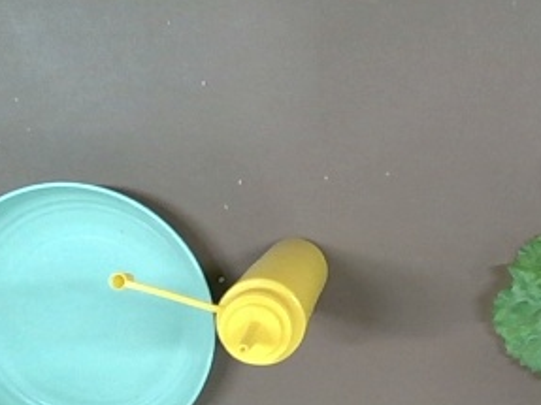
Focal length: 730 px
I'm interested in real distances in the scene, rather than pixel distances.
Find the distance between pixel (417, 398) and pixel (244, 87). Roughly is fine.

255 mm

Find the distance between pixel (244, 87) and the camera. Roughly is fine.

519 mm

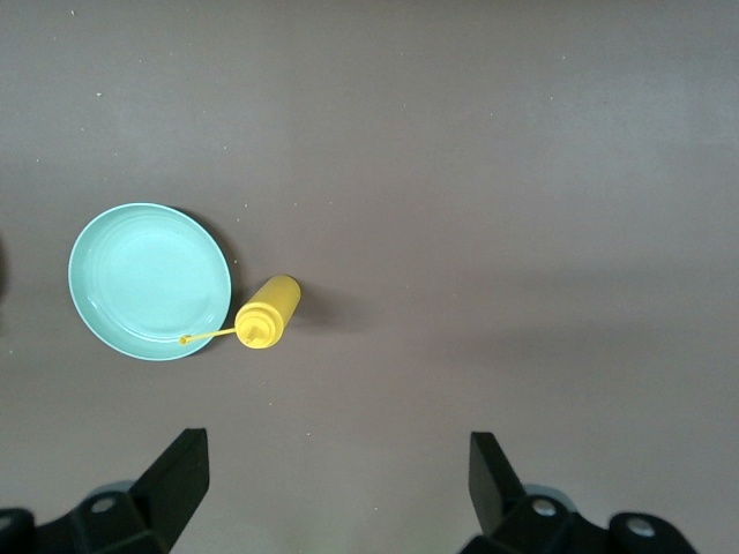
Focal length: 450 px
Find the distance between pixel (2, 431) and pixel (229, 23). Roughly is fine.

618 mm

Find the distance between pixel (679, 292) and the camera. Roughly is fine.

575 mm

